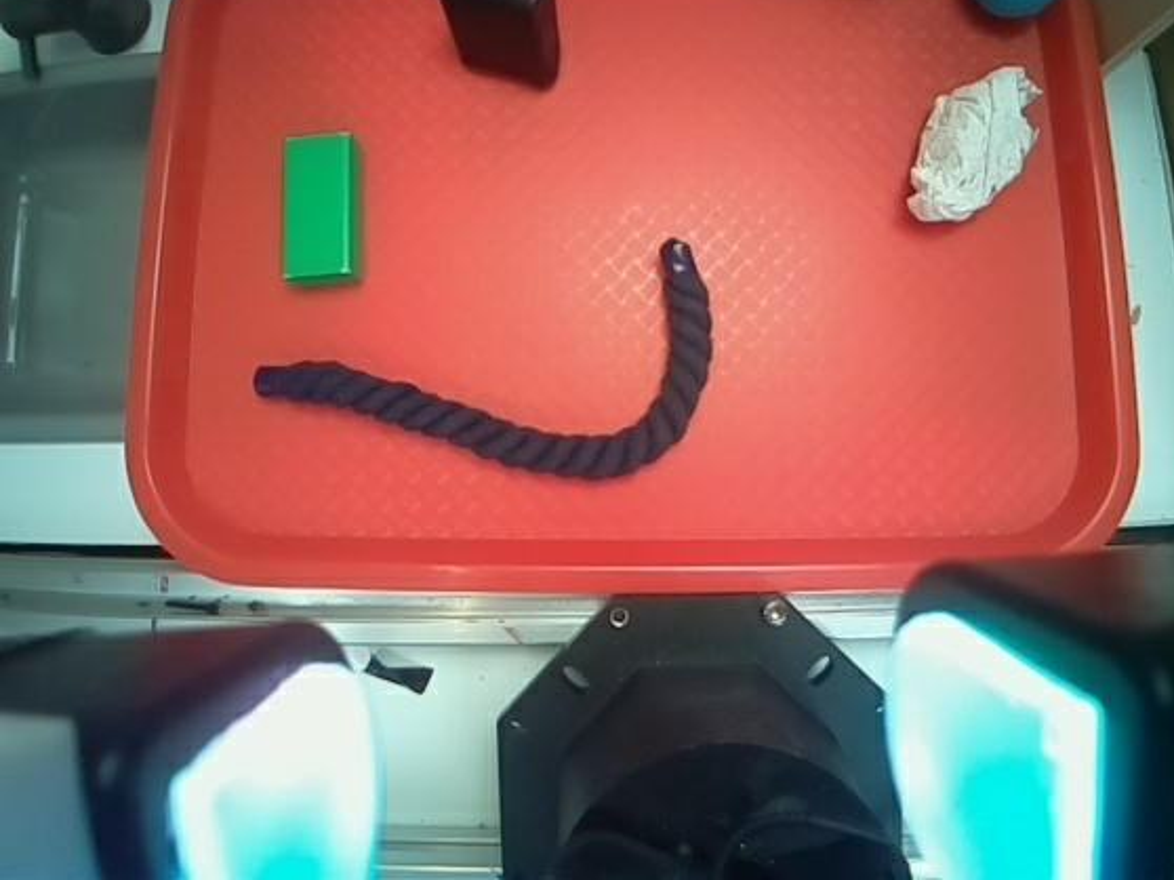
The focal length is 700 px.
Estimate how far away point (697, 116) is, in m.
0.30
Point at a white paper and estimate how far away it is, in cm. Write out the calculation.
Pixel: (979, 137)
Edge pixels: (945, 220), (1006, 67)
Apparent span = √((1006 − 945)² + (220 − 67)²) = 165 px
Real span ≈ 6.7 cm
Depth = focal length × real span ÷ apparent span = 700 × 6.7 ÷ 165 = 28.4 cm
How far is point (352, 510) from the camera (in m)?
0.28
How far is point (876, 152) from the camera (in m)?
0.30
